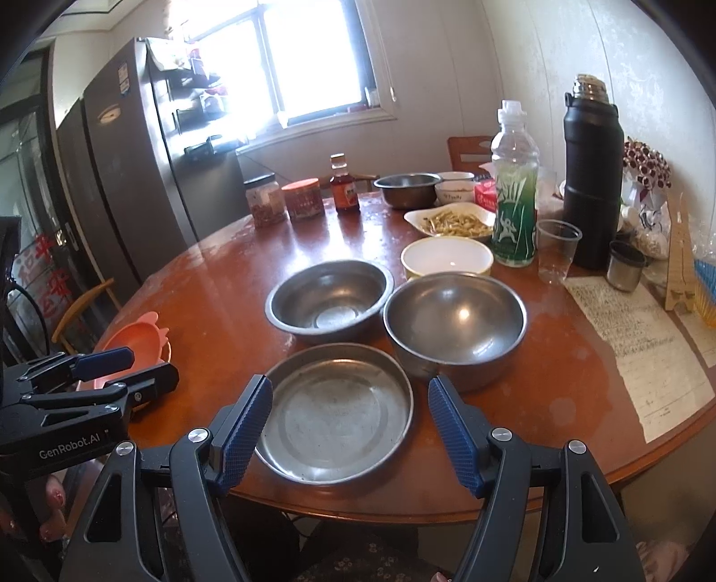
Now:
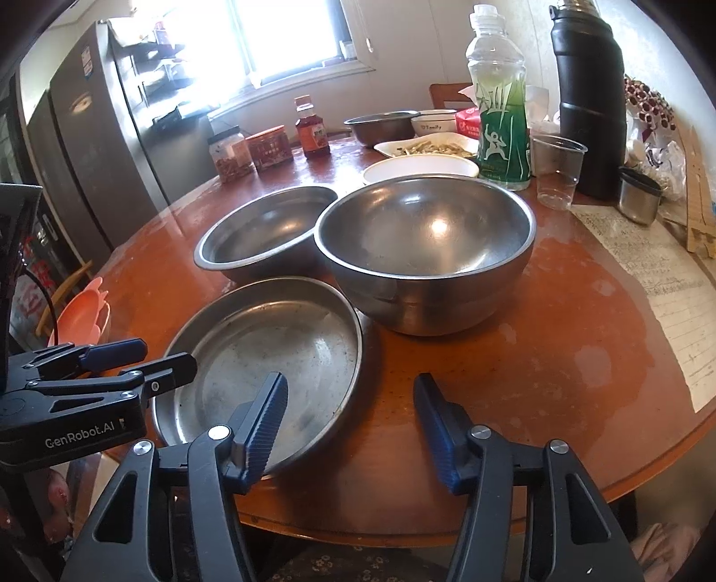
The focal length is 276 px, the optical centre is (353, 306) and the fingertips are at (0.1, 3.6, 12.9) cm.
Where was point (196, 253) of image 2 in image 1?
[266, 311]
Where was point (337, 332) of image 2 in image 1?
[389, 386]
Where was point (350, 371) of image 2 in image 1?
[402, 414]
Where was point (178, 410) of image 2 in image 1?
[265, 440]
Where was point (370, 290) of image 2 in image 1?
[418, 364]
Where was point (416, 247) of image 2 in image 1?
[447, 329]
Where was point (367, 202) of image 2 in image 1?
[416, 294]
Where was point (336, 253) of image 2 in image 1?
[396, 335]
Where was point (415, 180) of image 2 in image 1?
[449, 276]
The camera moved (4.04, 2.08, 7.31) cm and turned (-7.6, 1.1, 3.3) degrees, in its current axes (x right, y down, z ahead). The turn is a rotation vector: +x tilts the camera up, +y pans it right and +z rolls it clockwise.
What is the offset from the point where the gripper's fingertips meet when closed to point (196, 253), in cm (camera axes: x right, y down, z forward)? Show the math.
In image 1: (266, 311)
Lens distortion: too large to triangulate
Depth ≈ 21.6 cm
Right of the camera ≈ -14.1 cm
Down from the camera ≈ -4.8 cm
Offset = (right, down, depth) − fingertips = (-14.1, -4.8, 21.6) − (0.1, 3.6, 12.9) = (-14.2, -8.4, 8.7) cm
Is that point where the fingertips would close? no
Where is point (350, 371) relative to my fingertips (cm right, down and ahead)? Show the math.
In image 1: (402, 414)
Lens distortion: too large to triangulate
Depth ≈ 14.4 cm
Right of the camera = (x − centre x) × depth ÷ focal length = (350 − 353) × 14.4 ÷ 276 = -0.2 cm
Down from the camera = (y − centre y) × depth ÷ focal length = (371 − 306) × 14.4 ÷ 276 = 3.4 cm
Offset = (right, down, depth) − fingertips = (-0.2, 3.4, 14.4) − (0.1, 3.6, 12.9) = (-0.3, -0.2, 1.5) cm
Is that point where the fingertips would close? maybe
